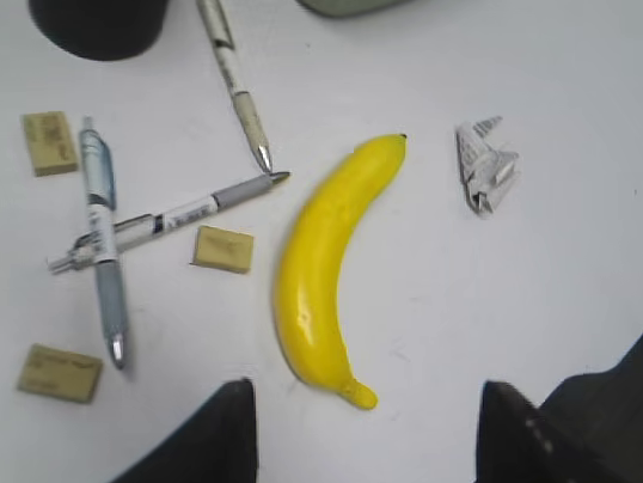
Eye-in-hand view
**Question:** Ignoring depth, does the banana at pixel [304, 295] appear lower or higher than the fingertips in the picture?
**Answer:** Higher

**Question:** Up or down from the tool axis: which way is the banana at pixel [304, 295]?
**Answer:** Down

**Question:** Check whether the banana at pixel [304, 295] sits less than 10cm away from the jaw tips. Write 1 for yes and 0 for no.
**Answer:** 0

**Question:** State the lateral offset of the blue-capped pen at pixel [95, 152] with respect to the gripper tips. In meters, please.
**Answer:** Left 0.146m

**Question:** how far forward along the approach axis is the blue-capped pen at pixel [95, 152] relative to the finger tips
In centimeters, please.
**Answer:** Around 22.4cm

